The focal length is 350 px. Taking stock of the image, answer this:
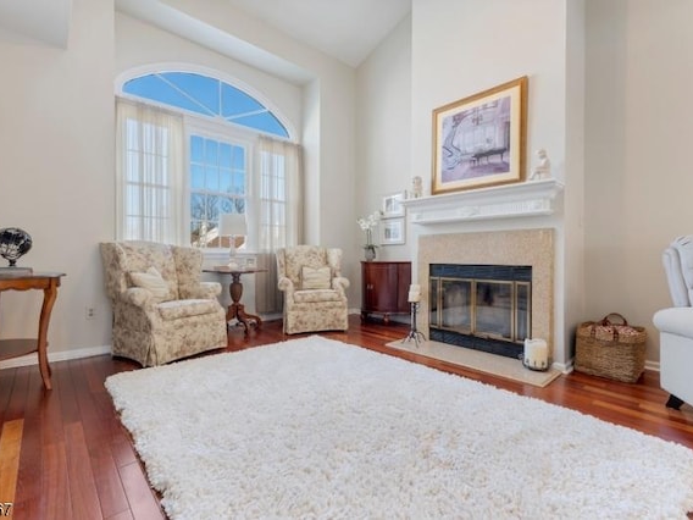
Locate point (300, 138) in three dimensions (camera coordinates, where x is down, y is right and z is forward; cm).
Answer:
(-186, -71, 534)

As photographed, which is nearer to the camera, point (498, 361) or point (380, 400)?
point (380, 400)

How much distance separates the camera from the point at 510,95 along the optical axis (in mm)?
3163

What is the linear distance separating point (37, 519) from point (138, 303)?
1.85 meters

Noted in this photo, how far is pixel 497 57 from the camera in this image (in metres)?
3.29

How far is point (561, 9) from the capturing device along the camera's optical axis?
288 centimetres

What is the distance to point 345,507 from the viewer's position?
1220 mm

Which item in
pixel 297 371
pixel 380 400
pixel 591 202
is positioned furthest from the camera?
pixel 591 202

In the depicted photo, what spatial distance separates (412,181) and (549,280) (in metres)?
1.67

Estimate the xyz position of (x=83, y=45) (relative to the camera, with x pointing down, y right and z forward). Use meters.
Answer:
(-1.96, -2.41, 3.13)

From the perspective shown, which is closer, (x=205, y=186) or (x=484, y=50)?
(x=484, y=50)

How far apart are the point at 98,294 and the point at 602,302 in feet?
15.1

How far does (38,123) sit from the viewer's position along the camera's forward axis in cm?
292

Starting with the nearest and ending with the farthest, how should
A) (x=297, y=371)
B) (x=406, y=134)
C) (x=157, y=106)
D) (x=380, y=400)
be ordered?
(x=380, y=400) < (x=297, y=371) < (x=157, y=106) < (x=406, y=134)

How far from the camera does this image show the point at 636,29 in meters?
2.99

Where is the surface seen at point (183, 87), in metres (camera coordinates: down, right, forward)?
(-2.11, -2.00, 4.22)

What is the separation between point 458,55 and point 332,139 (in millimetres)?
2159

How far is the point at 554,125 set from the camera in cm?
294

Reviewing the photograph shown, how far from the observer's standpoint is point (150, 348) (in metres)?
2.77

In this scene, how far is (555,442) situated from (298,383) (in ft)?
4.95

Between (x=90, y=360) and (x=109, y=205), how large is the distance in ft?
4.71

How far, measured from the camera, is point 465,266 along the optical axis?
354cm

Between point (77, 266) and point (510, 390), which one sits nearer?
point (510, 390)
